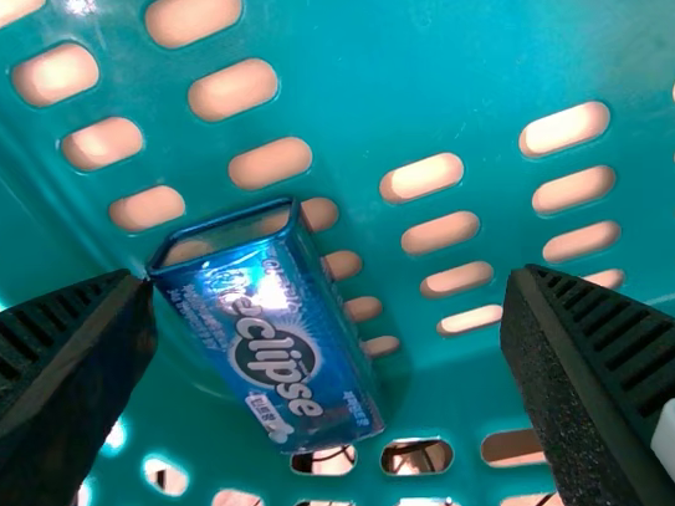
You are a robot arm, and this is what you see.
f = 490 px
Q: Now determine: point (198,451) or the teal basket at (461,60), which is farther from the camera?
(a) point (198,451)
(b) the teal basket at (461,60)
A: a
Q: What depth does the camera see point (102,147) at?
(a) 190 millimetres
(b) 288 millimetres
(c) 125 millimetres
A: c
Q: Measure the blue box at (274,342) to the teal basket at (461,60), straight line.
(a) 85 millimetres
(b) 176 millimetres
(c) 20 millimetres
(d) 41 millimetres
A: a
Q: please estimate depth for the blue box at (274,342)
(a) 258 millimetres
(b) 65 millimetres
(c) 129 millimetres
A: c
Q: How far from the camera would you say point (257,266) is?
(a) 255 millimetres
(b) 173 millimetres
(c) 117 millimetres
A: c
